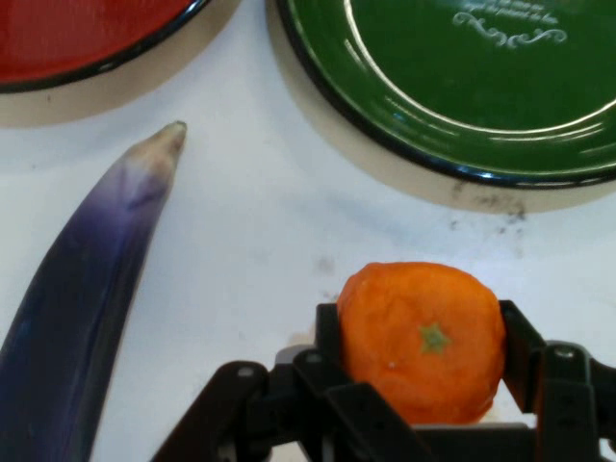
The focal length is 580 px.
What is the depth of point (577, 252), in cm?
26.5
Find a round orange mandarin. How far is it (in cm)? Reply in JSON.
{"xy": [422, 339], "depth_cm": 15.5}
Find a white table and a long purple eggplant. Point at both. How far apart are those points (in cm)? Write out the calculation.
White table: at (260, 240), depth ≈ 27.5 cm
Long purple eggplant: at (72, 298), depth ≈ 23.7 cm
Offset across the image ≈ 7.6 cm
Depth offset = 27.5 − 23.7 = 3.8 cm
Straight-line distance = √(offset across the image² + depth offset²) = √(7.6² + 3.8²) = 8.5 cm
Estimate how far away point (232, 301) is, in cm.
27.0
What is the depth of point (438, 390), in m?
0.148
